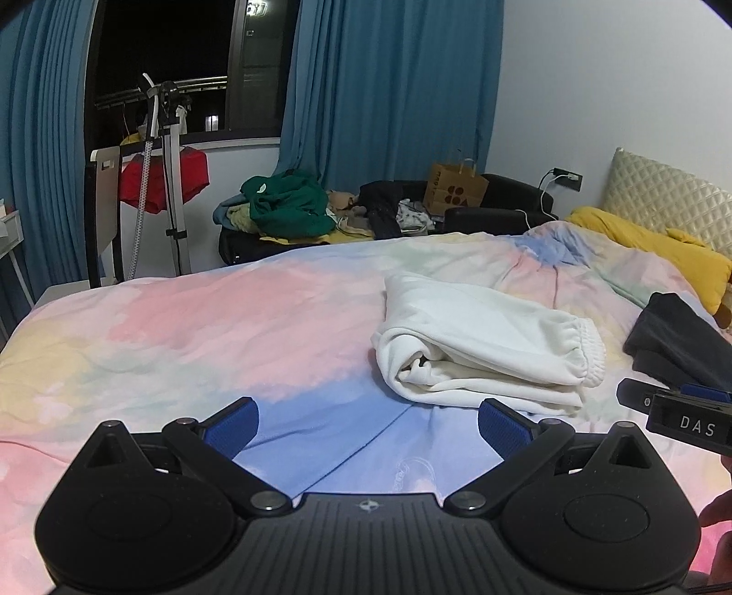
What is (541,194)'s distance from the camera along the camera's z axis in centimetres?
173.0

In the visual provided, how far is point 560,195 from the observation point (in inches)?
66.98

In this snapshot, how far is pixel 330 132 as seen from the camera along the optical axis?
1.721 m

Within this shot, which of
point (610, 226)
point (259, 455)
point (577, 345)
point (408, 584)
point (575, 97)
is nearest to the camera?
point (408, 584)

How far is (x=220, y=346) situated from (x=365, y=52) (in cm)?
190.5

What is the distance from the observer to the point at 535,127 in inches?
68.60

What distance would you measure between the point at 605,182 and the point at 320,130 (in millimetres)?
1585

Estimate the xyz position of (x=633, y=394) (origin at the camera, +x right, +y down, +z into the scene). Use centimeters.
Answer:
(17.3, 4.9, 17.4)

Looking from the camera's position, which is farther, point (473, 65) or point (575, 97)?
point (473, 65)

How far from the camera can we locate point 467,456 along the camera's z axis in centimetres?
36.2

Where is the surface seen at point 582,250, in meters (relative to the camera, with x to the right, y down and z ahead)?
(0.725, -0.239, 1.004)

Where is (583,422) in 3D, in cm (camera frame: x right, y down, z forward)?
(30.5, 14.8, 40.9)

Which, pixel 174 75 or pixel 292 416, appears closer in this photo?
pixel 292 416

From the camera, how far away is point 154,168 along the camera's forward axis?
1103mm

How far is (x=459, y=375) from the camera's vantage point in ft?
1.464

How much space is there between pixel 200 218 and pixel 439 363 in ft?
5.696

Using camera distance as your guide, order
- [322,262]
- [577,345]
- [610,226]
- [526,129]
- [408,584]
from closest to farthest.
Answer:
1. [408,584]
2. [577,345]
3. [322,262]
4. [610,226]
5. [526,129]

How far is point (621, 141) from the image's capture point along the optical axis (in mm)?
1215

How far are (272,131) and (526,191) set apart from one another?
5.029ft

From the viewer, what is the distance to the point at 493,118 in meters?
2.067

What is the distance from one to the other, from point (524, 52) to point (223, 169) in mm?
2075

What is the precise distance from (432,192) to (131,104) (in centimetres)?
223.8
